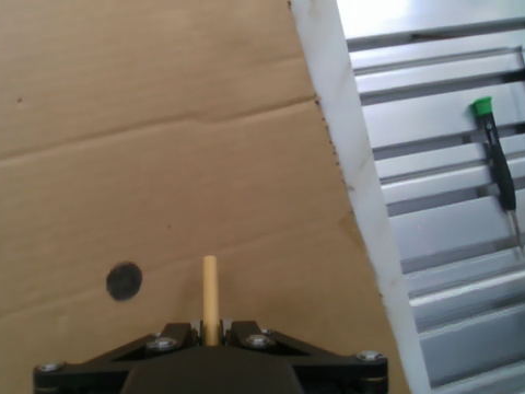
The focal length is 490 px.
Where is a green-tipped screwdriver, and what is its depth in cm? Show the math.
Position in the image: (502, 176)
Edges: (480, 99), (522, 253)
Apparent size = √((522 - 480)² + (253 - 99)²) = 160 px
Real size ≈ 11.5 cm
Distance = focal length × real size / apparent size = 490 × 11.5 / 160 = 35.2 cm
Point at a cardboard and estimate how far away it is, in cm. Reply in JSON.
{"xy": [96, 130], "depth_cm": 30.3}
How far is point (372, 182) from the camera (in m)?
0.34
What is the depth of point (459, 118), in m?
0.36
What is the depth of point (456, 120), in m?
0.36
